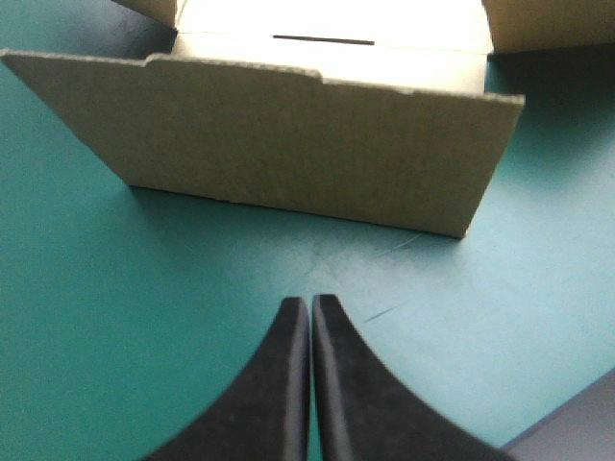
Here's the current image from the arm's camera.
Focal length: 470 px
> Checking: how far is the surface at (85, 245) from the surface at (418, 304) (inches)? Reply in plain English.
Measured point to point, the surface at (85, 245) and the surface at (418, 304) are 6.6 in apart.
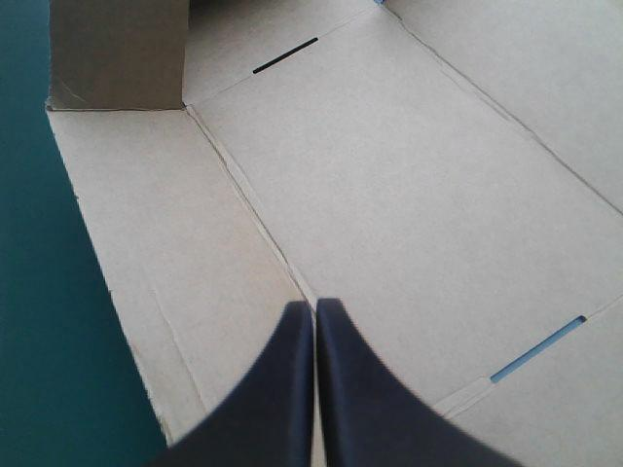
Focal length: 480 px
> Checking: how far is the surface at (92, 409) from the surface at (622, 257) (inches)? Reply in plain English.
Measured point to point, the surface at (92, 409) and the surface at (622, 257) are 11.6 in apart.
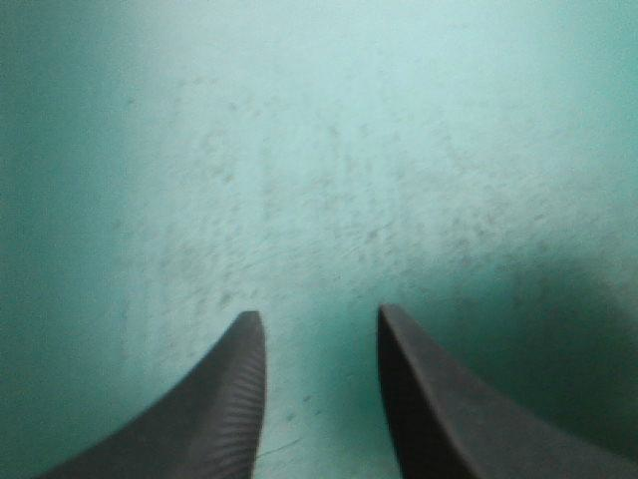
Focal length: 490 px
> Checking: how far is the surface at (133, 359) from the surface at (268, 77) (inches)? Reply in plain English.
Measured point to point, the surface at (133, 359) and the surface at (268, 77) are 7.5 in apart.
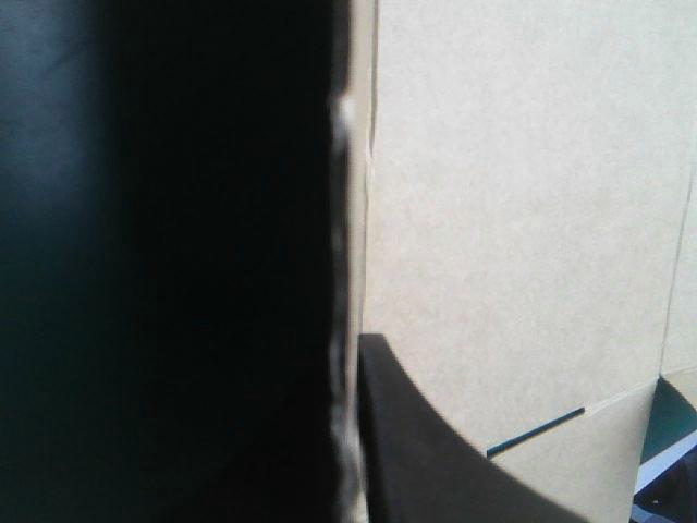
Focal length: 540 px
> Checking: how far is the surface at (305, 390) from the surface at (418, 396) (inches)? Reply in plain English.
Measured point to point, the surface at (305, 390) and the surface at (418, 396) are 0.7 in apart.
